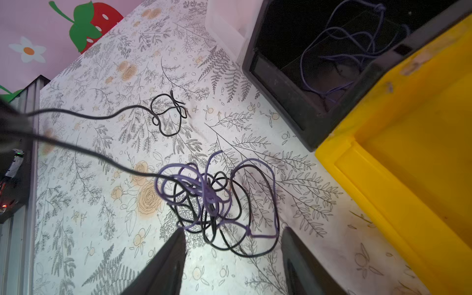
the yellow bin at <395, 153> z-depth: 5.4 inches
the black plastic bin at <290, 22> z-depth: 6.7 inches
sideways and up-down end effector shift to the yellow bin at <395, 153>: 5.3 inches right, 0.8 inches up
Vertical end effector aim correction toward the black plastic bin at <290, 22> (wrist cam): up
